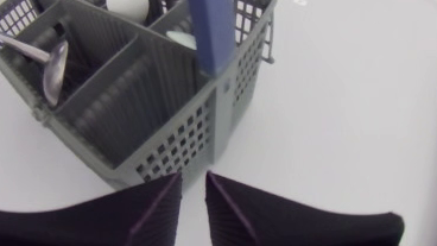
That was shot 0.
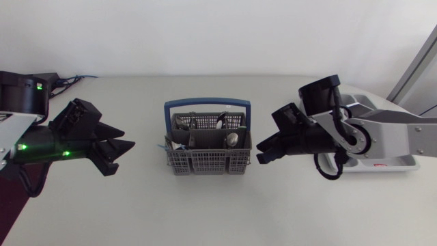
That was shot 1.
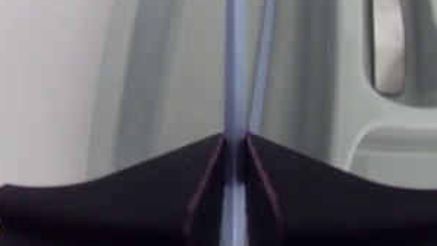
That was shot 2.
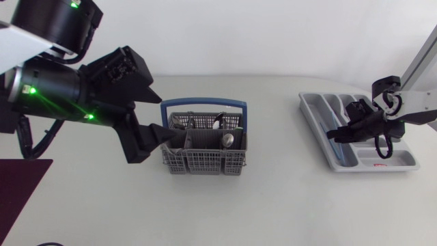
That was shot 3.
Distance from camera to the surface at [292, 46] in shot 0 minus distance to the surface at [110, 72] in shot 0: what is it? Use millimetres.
156 mm
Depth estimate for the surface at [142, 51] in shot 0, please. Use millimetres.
163 mm
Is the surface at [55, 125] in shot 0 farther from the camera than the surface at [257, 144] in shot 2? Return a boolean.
true
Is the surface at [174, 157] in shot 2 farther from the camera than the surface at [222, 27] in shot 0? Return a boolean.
false
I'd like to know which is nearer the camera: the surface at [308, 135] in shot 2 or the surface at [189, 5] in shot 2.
the surface at [308, 135] in shot 2
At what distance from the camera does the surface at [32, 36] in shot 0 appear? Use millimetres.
181 mm
